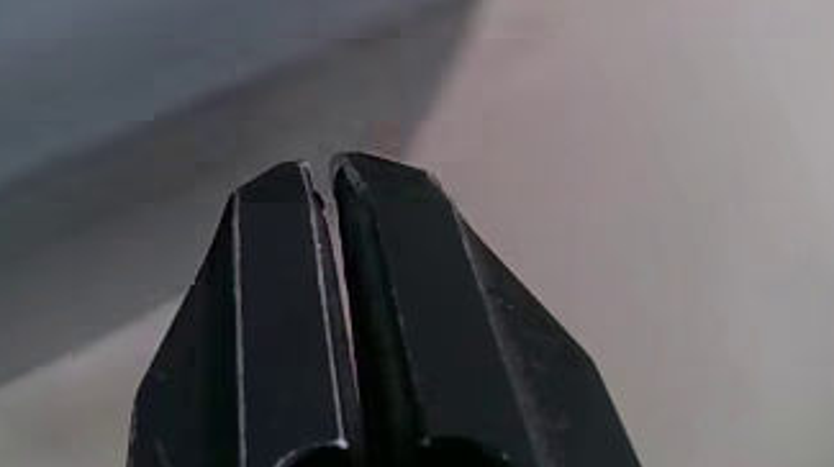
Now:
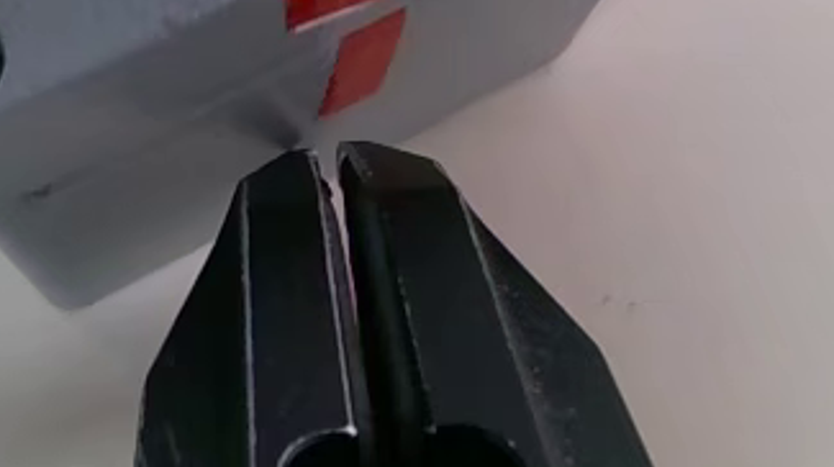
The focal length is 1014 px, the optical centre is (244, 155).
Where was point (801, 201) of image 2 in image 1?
[669, 297]
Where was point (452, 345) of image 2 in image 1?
on the gripper
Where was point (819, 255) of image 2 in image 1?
[684, 342]
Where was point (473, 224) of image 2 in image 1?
on the gripper
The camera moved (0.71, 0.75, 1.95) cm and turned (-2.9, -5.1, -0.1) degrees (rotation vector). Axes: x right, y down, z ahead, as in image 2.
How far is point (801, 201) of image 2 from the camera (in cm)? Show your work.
In image 1: (669, 297)
Lens distortion: small
Corrected for the turn = (669, 297) rotated by (2.9, 5.1, 0.1) degrees = (776, 251)
Disparity in y = 251 - 201 = 50 px
Pixels from centre = 251 - 155 = 96 px
Depth = (focal length * move down - pixels from centre * move ahead) / disparity = (1014 * 0.75 - 96 * 1.95) / 50 = (760.5 - 187.2) / 50 = 573.3 / 50 = 11.5 cm
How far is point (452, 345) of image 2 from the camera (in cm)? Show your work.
In image 1: it moves with the camera, so can't triangulate
Estimated depth ≈ 7.0 cm
